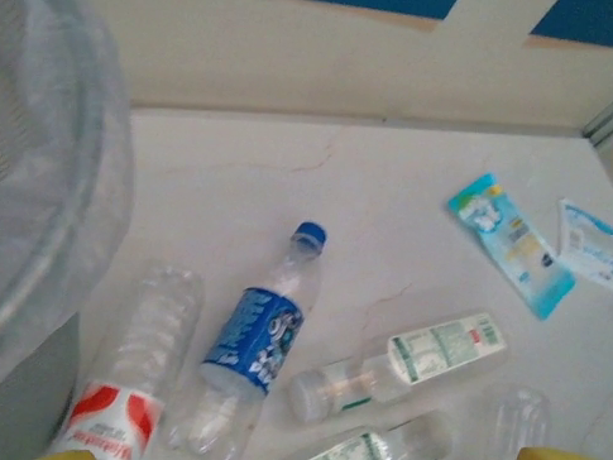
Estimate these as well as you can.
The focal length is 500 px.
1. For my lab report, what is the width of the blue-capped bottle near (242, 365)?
5.4 cm
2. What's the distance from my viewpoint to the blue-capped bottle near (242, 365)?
36.9 cm
